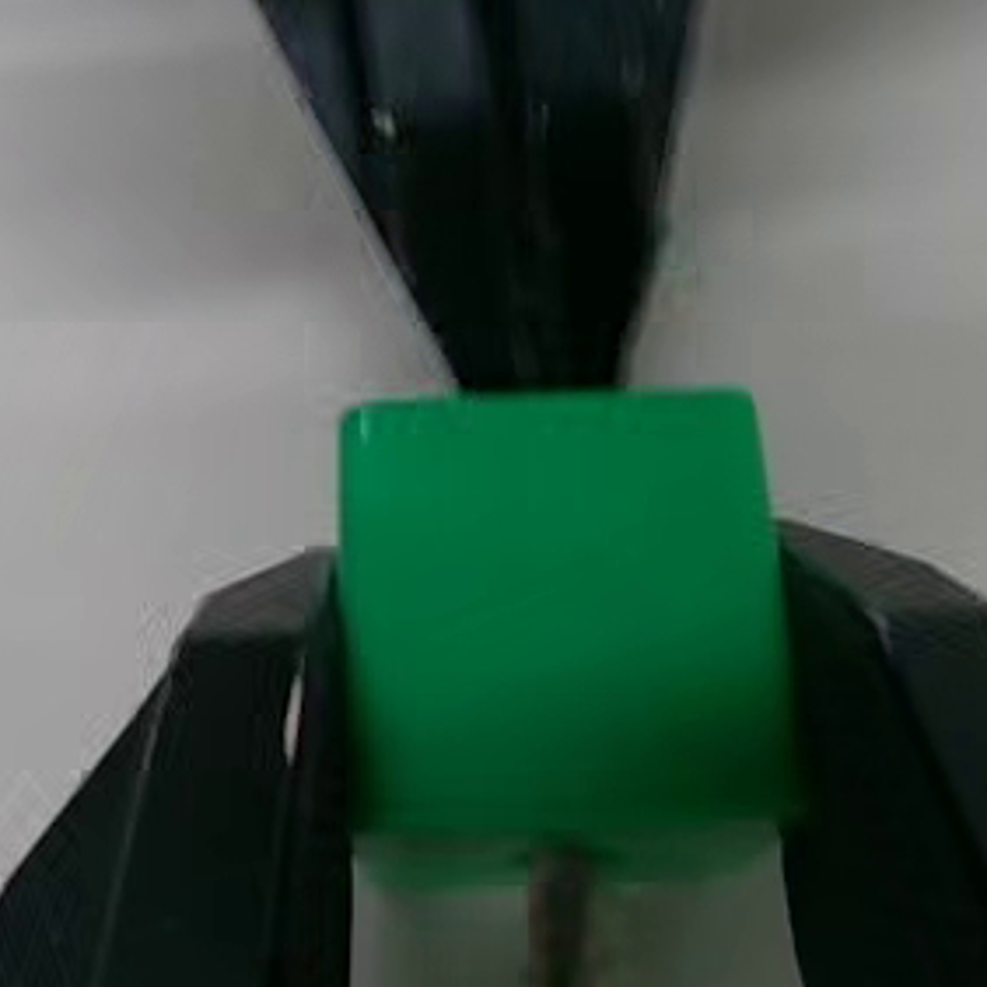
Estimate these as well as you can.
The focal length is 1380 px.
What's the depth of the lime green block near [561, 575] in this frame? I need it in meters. 0.082 m
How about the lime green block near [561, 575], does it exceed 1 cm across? Yes
